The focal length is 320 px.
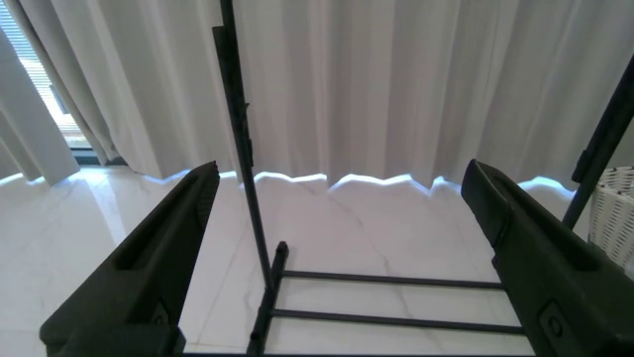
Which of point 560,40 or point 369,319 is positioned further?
point 560,40

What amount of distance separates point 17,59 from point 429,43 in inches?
65.41

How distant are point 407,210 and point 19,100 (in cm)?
170.7

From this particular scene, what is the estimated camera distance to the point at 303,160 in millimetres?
1444

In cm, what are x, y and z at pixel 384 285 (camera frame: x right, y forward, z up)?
(21.2, 98.9, -32.4)

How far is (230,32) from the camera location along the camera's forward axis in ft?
1.819

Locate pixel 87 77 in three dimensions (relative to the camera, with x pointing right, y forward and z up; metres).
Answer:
(-0.970, 1.343, 0.434)

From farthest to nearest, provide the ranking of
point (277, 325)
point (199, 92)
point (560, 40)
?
1. point (199, 92)
2. point (560, 40)
3. point (277, 325)

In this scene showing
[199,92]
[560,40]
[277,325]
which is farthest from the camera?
[199,92]

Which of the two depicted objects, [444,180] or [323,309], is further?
[444,180]

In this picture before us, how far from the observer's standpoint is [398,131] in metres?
1.332

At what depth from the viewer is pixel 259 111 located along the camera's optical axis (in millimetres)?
1360

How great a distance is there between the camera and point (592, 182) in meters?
0.641

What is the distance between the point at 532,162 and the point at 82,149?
213.7 centimetres

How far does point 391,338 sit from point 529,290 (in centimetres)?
80.4

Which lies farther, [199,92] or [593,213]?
[199,92]

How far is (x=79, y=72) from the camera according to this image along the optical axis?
1341mm

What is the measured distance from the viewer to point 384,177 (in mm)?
1440

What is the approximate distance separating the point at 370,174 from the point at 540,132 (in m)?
0.686

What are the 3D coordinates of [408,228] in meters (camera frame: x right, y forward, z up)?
(0.347, 1.204, -0.182)

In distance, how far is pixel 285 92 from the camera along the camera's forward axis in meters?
1.283

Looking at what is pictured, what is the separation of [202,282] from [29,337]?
1.517 feet

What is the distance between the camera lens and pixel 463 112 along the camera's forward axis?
49.08 inches
